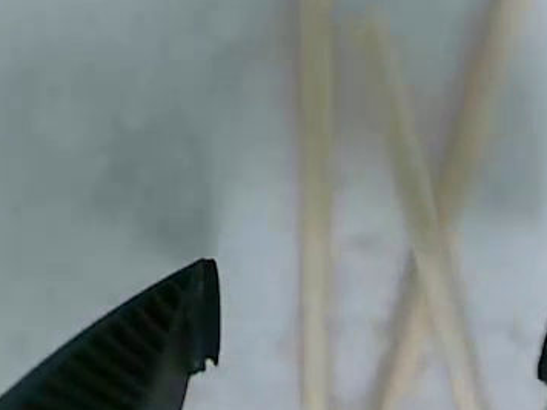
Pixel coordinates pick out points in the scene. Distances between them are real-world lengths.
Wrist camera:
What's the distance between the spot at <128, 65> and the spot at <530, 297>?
I'd say 98 millimeters.

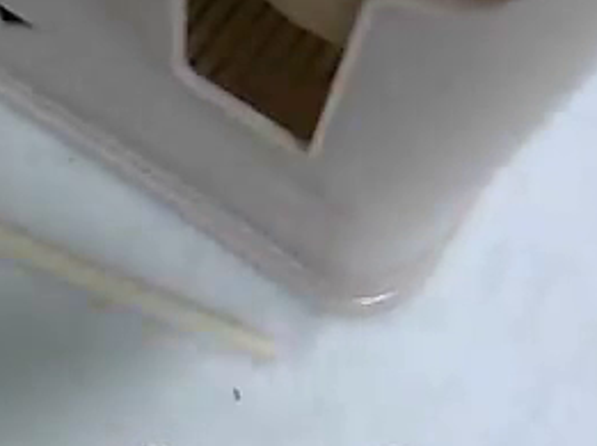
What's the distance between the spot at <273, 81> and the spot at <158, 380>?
I'd say 77 millimeters.

